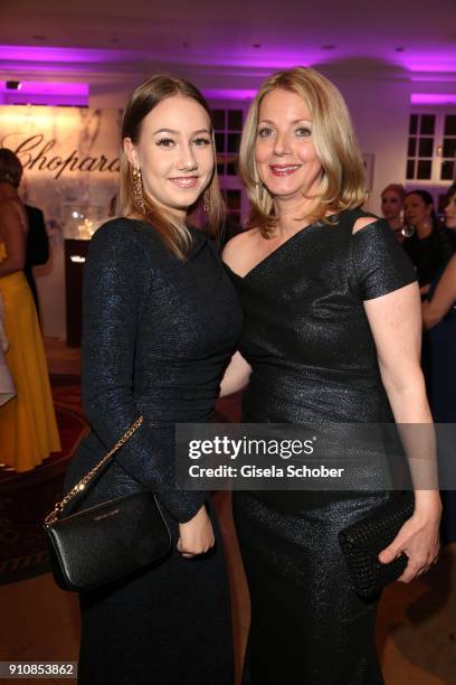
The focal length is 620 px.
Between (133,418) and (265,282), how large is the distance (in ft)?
1.65

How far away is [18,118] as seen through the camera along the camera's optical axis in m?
8.15

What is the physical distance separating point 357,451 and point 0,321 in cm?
253

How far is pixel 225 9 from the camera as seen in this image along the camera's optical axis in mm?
6215

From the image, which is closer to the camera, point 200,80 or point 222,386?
point 222,386

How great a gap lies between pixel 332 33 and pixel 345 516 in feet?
22.2

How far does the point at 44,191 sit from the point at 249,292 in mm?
7532

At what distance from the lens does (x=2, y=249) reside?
407 cm

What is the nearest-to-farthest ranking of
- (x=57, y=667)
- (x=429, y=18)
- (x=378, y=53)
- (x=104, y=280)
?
(x=104, y=280)
(x=57, y=667)
(x=429, y=18)
(x=378, y=53)

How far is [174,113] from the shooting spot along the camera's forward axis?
4.83ft

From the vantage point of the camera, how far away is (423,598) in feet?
9.05

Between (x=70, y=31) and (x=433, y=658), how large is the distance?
23.8 ft

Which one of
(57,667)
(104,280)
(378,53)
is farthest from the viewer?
(378,53)

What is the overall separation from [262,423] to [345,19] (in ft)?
20.1

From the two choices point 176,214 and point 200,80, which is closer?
point 176,214

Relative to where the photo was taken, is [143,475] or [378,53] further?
[378,53]

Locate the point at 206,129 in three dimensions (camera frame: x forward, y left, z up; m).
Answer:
(1.55, 0.05, 0.53)

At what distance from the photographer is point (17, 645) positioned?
2.37m

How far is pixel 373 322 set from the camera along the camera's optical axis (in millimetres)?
1426

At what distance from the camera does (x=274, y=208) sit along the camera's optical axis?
1816 mm

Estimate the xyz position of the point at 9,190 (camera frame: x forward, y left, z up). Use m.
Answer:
(3.99, 1.41, 0.98)

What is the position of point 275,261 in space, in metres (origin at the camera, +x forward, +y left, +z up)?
(1.58, -0.12, 0.21)

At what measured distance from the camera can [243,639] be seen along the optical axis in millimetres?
2416
